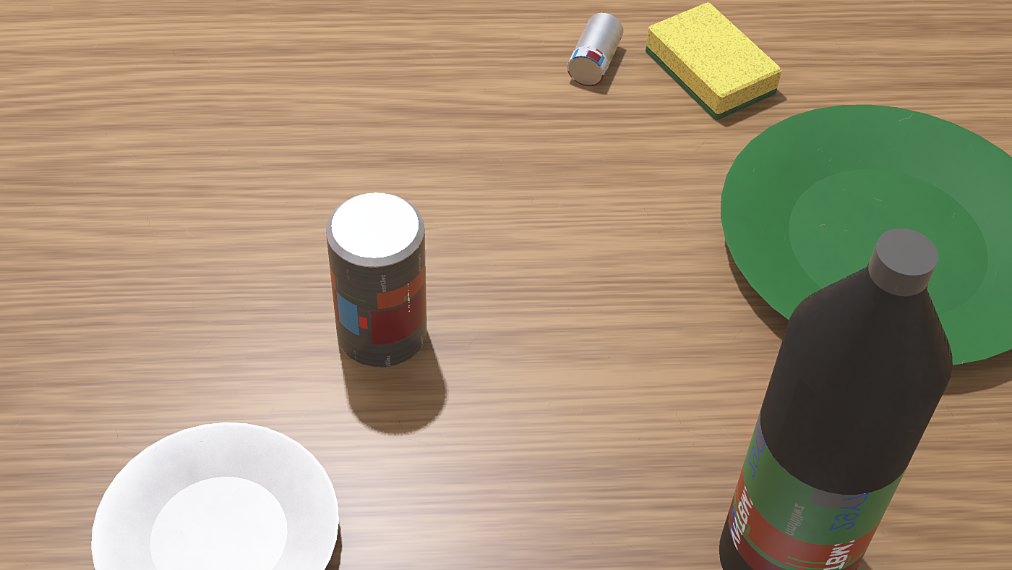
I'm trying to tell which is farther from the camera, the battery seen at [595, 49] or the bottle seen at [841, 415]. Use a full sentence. As for the battery seen at [595, 49] and the bottle seen at [841, 415], the farther away is the battery.
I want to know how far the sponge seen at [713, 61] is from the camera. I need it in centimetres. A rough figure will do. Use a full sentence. From the lens, the sponge seen at [713, 61] is about 117 cm away.
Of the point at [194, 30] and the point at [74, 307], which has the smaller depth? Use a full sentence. From the camera's viewpoint, the closer of the point at [194, 30] and the point at [74, 307] is the point at [74, 307].
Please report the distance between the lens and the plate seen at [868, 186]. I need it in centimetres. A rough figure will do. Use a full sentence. From the viewpoint of this photo, the plate seen at [868, 186] is 112 cm away.
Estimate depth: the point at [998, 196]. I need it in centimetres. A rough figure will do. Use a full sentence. Looking through the camera, the point at [998, 196] is about 110 cm away.
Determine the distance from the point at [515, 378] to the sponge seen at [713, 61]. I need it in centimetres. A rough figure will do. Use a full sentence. The Euclidean distance from the point at [515, 378] to the sponge seen at [713, 61] measures 36 cm.
